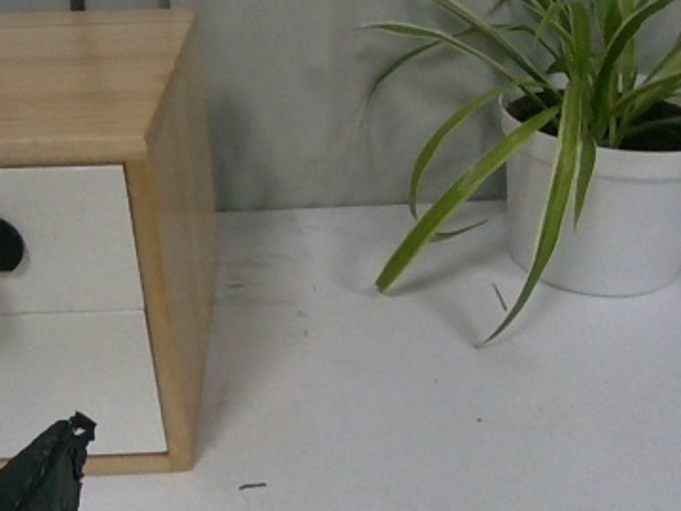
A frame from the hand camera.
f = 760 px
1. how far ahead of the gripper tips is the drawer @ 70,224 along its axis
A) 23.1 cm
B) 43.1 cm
A
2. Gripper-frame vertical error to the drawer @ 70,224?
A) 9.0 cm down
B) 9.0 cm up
A
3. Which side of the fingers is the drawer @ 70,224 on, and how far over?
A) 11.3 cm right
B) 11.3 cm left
B
